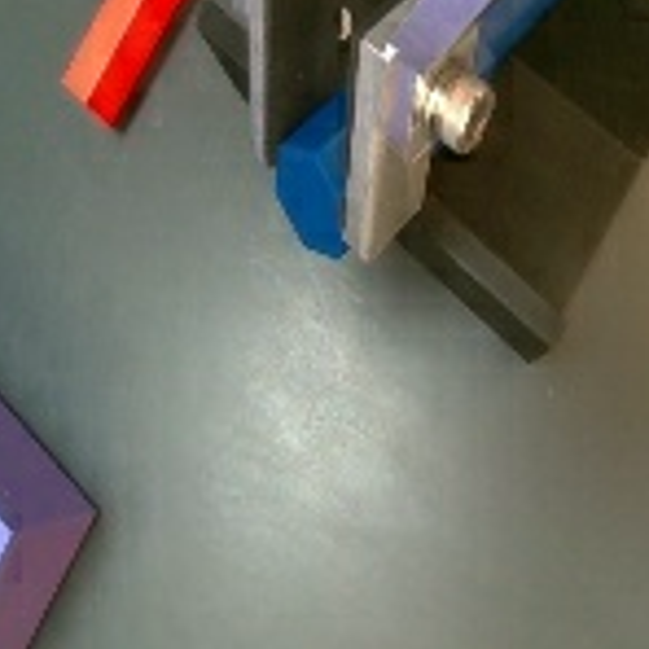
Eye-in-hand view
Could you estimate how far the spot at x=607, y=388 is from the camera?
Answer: Approx. 21.6 cm.
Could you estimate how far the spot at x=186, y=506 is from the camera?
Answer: Approx. 23.5 cm.
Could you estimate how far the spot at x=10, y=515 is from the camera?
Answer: Approx. 19.4 cm.
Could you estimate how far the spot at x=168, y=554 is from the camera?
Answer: Approx. 23.5 cm.
